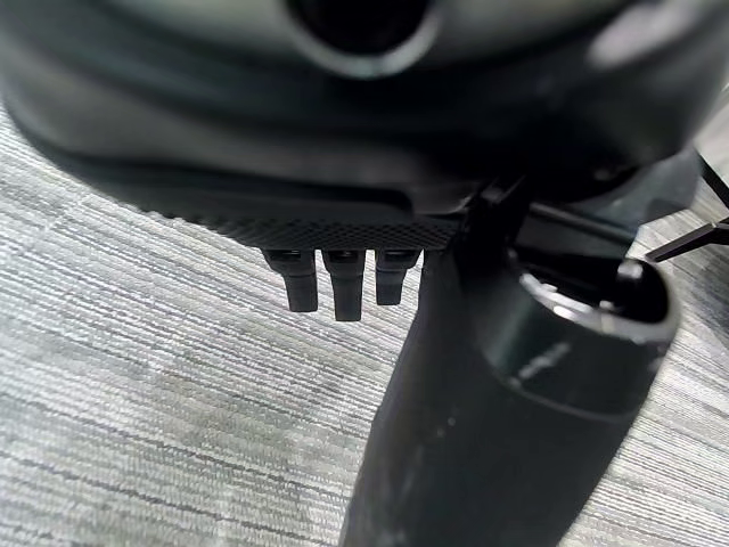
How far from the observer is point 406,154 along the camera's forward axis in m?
0.053

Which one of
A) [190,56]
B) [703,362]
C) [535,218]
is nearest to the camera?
[190,56]

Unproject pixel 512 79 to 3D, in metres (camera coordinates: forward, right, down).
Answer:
(0.044, 0.017, -0.027)

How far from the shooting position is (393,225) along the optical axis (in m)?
0.075

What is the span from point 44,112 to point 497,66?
2.35 inches

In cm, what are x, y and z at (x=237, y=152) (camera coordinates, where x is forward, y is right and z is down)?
(5.2, -2.1, -2.1)

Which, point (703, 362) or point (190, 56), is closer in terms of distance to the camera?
point (190, 56)

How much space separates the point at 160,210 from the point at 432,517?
0.079m

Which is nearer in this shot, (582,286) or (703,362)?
(582,286)

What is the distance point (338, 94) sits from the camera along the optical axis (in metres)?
0.045

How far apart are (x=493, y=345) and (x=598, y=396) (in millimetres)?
17

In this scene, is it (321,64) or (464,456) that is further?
(464,456)

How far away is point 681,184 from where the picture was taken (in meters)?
0.061

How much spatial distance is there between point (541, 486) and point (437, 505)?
2.0 cm

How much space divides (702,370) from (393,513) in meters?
0.770

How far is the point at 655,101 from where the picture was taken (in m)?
0.047

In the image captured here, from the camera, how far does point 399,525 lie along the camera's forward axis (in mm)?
74

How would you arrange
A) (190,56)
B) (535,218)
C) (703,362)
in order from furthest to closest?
(703,362) > (535,218) > (190,56)

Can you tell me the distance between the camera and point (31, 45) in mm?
38

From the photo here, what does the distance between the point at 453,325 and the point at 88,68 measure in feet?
0.210

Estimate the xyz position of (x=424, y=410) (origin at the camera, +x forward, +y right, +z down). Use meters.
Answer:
(0.069, 0.009, 0.024)

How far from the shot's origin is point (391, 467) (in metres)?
0.076

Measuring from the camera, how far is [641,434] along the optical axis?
424 millimetres
